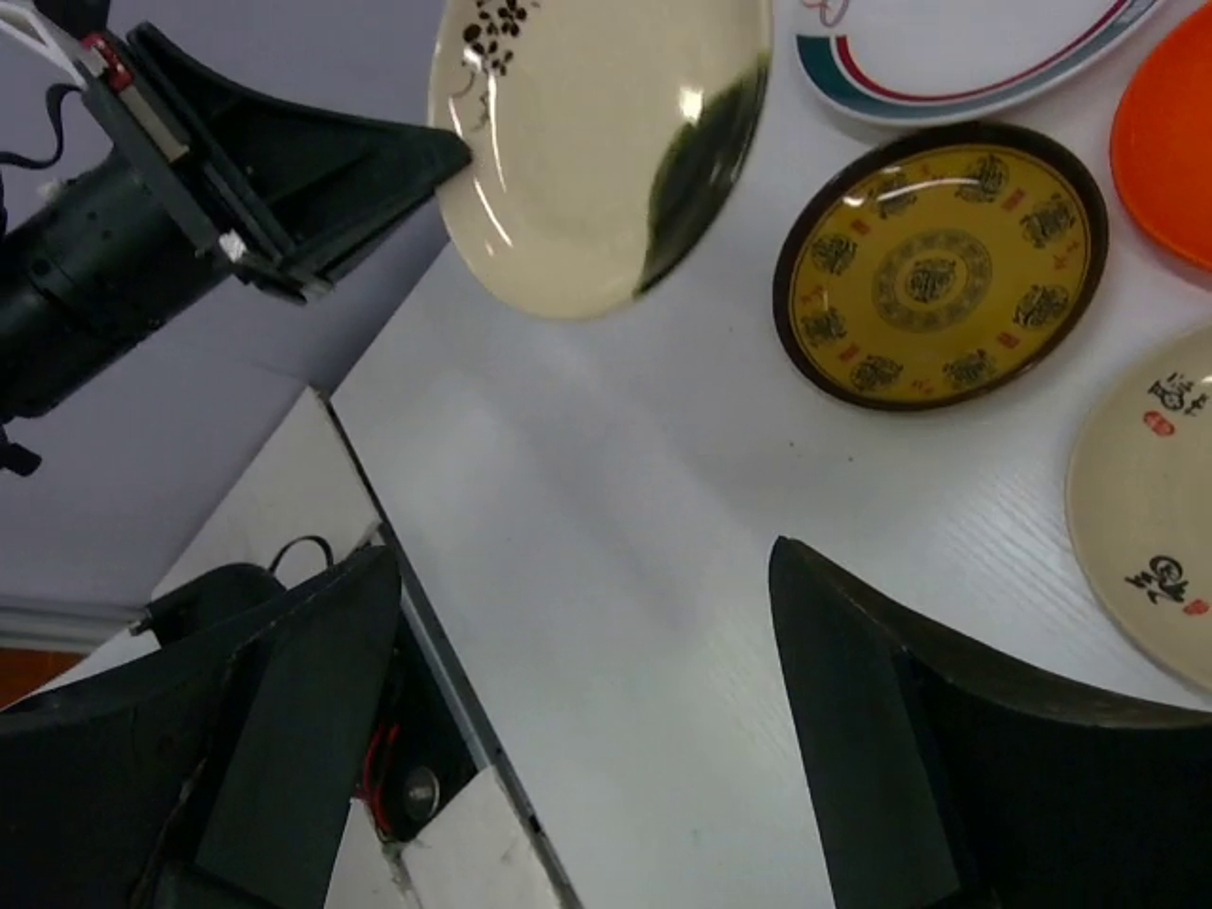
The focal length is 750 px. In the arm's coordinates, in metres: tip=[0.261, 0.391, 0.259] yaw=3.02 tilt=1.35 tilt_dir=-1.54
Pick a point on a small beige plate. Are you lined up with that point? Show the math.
Small beige plate: pixel (1139, 497)
Going straight down, the gripper lands at: (897, 687)
Error right in the image ≈ 0.104 m
Error up in the image ≈ 0.061 m
Image right, in the arm's axes = (cos(yaw), sin(yaw)) = (cos(3.02), sin(3.02)) = (-0.993, 0.121)
Image up, in the arm's axes = (-sin(yaw), cos(yaw)) = (-0.121, -0.993)
Move = error right × image right + error up × image up = 0.104 × (-0.993, 0.121) + 0.061 × (-0.121, -0.993) = (-0.111, -0.048) m
Goal = tip + move = (0.261, 0.391) + (-0.111, -0.048) = (0.150, 0.343) m
Distance to move = √((-0.111)² + (-0.048)²) = 0.121 m
Lined up (within 0.02 m)? 0.121 ≥ 0.02, so no
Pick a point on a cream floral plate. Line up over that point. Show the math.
Cream floral plate: pixel (603, 114)
Going straight down, the gripper lands at: (897, 687)
Error right in the image ≈ -0.017 m
Error up in the image ≈ 0.167 m
Image right, in the arm's axes = (cos(yaw), sin(yaw)) = (cos(3.02), sin(3.02)) = (-0.993, 0.121)
Image up, in the arm's axes = (-sin(yaw), cos(yaw)) = (-0.121, -0.993)
Move = error right × image right + error up × image up = -0.017 × (-0.993, 0.121) + 0.167 × (-0.121, -0.993) = (-0.003, -0.168) m
Goal = tip + move = (0.261, 0.391) + (-0.003, -0.168) = (0.258, 0.223) m
Distance to move = √((-0.003)² + (-0.168)²) = 0.168 m
Lined up already (within 0.02 m)? 0.168 ≥ 0.02, so no
